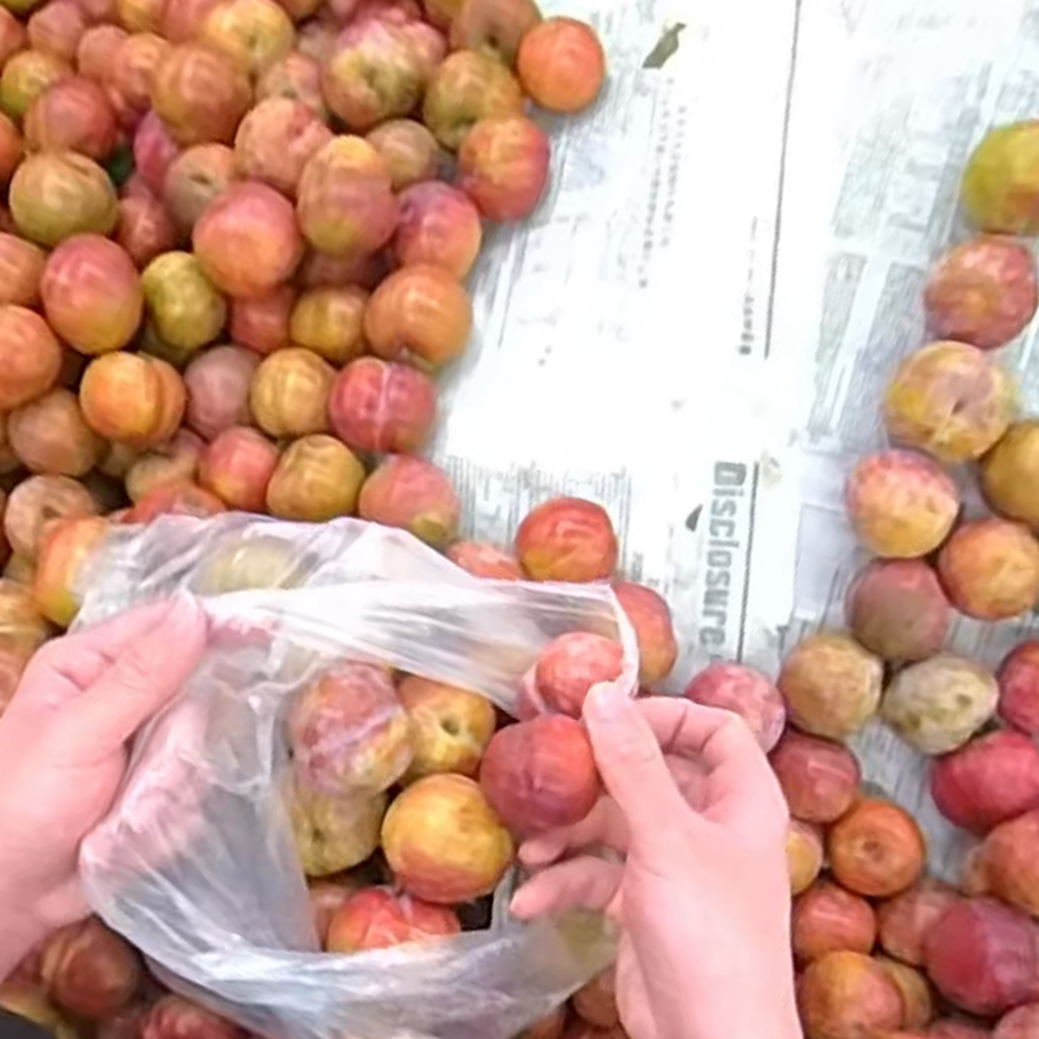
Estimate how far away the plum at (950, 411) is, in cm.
47.9
